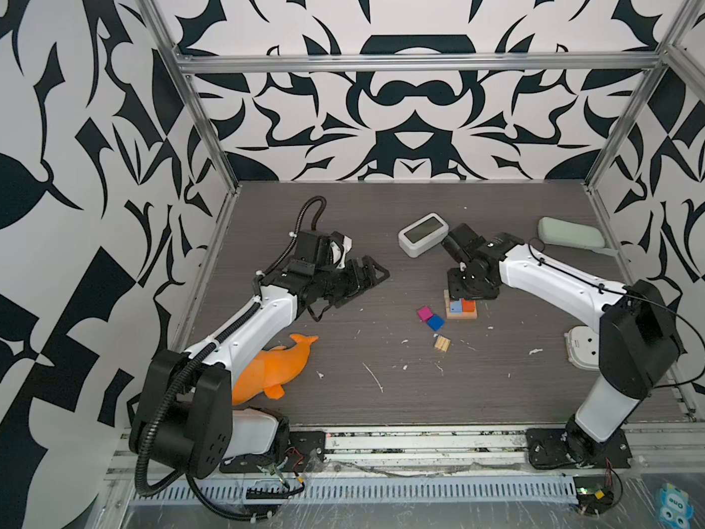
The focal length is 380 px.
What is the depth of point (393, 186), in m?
1.28
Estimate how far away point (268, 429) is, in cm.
62.5
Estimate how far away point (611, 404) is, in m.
0.57
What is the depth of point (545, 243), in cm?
108.3
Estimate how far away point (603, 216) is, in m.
1.22
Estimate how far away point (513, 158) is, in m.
1.22
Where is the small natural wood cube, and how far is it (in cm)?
(442, 343), 88.3 cm
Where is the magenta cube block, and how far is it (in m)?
(425, 314), 0.939 m
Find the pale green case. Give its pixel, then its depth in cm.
(560, 231), 108.3 cm
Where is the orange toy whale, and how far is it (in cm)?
(266, 373), 79.6 cm
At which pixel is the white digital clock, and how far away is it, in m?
(425, 233), 1.047 m
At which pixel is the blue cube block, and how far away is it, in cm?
(435, 322), 93.1 cm
